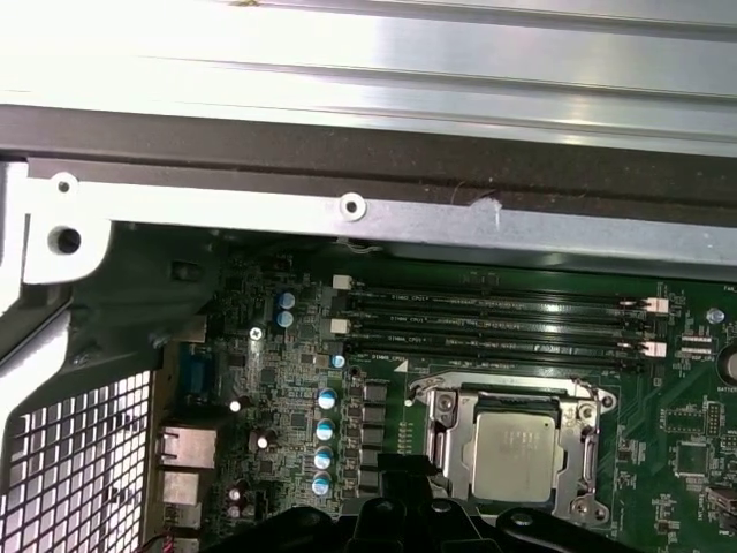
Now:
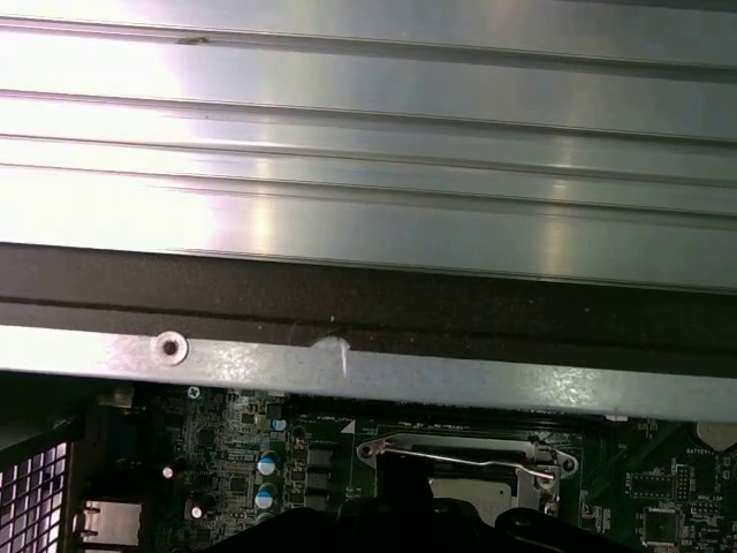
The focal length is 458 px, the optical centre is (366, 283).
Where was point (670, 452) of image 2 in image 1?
[702, 390]
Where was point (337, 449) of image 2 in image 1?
[391, 387]
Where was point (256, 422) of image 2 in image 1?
[314, 361]
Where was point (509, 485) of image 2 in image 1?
[553, 419]
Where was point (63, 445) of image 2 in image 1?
[147, 372]
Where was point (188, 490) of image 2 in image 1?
[251, 425]
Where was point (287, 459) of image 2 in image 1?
[344, 396]
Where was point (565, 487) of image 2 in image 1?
[604, 422]
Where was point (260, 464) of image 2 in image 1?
[320, 399]
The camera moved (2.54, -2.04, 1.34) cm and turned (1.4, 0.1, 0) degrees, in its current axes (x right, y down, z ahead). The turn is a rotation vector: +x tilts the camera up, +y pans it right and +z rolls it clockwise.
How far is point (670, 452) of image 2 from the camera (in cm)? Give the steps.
Same point in image 1: (702, 390)
Lens distortion: small
Without the rotation = (702, 390) rotated by (-1.4, -0.1, 0) degrees = (703, 402)
Parallax in y = 402 - 452 = -50 px
Pixels from centre = 402 - 283 = 119 px
Depth = (focal length * move down - pixels from centre * move ahead) / parallax = (458 * (-2.04) - 119 * 1.34) / (-50) = (-934.32 - 159.46) / (-50) = -1093.78 / (-50) = 21.9 cm
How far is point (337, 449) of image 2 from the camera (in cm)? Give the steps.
Same point in image 1: (391, 387)
Lens distortion: small
Without the rotation = (391, 387) rotated by (-1.4, -0.1, 0) degrees = (390, 399)
Parallax in x = 390 - 337 = 53 px
Pixels from centre = 390 - 366 = 24 px
Depth = (focal length * move right - pixels from centre * move ahead) / parallax = (458 * 2.54 - 24 * 1.34) / 53 = (1163.32 - 32.16) / 53 = 1131.16 / 53 = 21.3 cm
